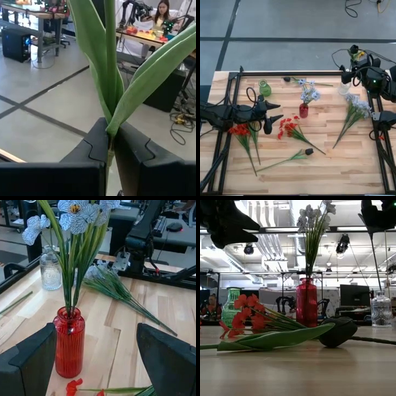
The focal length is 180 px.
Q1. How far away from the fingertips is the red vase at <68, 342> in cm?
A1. 16 cm.

